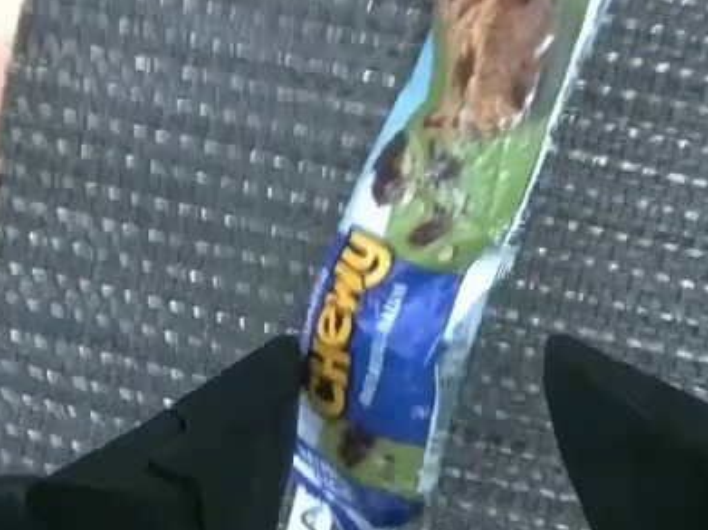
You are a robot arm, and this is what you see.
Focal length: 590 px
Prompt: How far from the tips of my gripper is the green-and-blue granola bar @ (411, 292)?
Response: 17 mm

